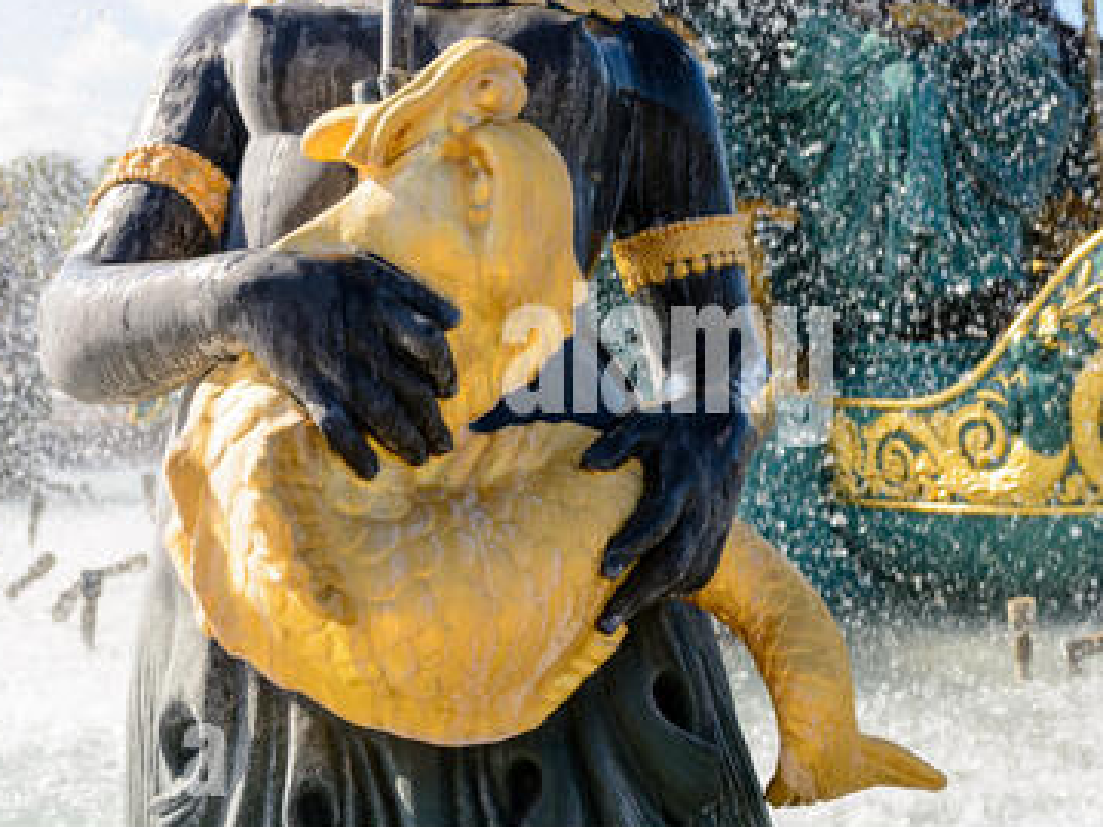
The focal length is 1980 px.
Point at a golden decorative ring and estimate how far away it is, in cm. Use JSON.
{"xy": [681, 249], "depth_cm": 244.7}
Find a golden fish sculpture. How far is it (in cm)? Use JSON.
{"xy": [485, 513], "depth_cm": 206.1}
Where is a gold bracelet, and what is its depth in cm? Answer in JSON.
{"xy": [176, 179], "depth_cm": 227.6}
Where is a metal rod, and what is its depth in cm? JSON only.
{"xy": [396, 38], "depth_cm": 207.1}
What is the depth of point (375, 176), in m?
1.990
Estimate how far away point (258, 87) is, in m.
2.243
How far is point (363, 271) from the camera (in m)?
1.955
